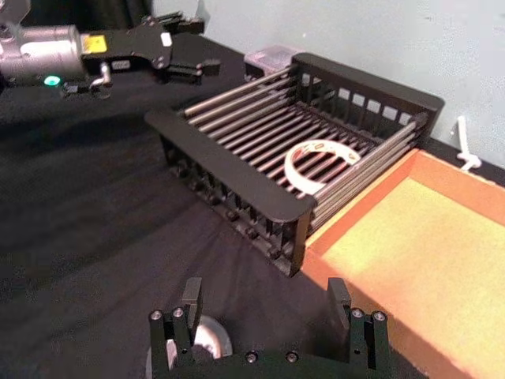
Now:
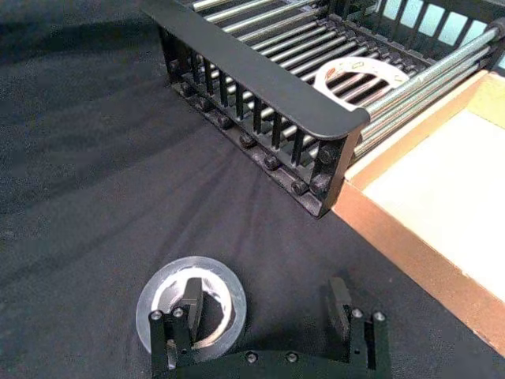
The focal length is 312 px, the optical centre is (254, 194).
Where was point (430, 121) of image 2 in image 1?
[375, 192]
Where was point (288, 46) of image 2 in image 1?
[263, 131]
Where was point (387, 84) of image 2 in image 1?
[343, 160]
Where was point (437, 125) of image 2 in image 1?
[384, 193]
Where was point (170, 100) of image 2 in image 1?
[169, 181]
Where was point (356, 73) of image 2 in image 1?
[318, 152]
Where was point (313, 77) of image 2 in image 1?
[284, 158]
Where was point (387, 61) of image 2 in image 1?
[344, 140]
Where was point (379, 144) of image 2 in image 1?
[334, 215]
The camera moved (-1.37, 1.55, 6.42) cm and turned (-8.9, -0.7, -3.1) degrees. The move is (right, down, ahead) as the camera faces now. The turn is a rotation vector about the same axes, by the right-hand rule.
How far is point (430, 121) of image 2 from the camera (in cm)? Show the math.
Same point in image 1: (375, 192)
Lens distortion: small
With the camera's turn undone = (375, 192) rotated by (8.9, 0.7, 3.1) degrees = (382, 150)
Shift in x = 382 - 430 = -48 px
Pixels from centre = 382 - 254 = 128 px
Depth = (focal length * move right - pixels from centre * move ahead) / shift = (312 * (-1.37) - 128 * 6.42) / (-48) = (-427.44 - 821.76) / (-48) = -1249.2 / (-48) = 26.0 cm
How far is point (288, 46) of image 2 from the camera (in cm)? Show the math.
Same point in image 1: (263, 131)
Lens distortion: small
With the camera's turn undone = (263, 131) rotated by (8.9, 0.7, 3.1) degrees = (272, 79)
Shift in y = 79 - 46 = 33 px
Pixels from centre = 79 - 194 = -115 px
Depth = (focal length * move down - pixels from centre * move ahead) / shift = (312 * 1.55 - (-115) * 6.42) / 33 = (483.6 - (-738.3)) / 33 = 1221.9 / 33 = 37.0 cm
